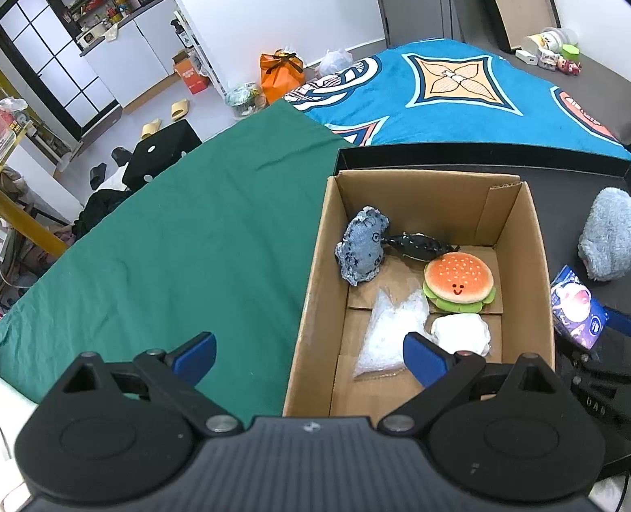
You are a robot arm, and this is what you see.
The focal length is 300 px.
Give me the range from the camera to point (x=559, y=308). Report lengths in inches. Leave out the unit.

7.4

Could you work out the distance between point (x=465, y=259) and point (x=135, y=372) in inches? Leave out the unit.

8.8

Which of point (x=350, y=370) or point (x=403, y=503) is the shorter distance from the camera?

point (x=403, y=503)

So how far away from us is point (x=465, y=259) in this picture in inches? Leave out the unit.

8.5

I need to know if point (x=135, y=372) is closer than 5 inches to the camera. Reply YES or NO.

YES

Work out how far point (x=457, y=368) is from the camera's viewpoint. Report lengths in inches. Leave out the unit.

3.2

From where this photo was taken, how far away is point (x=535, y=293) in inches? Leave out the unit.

5.9

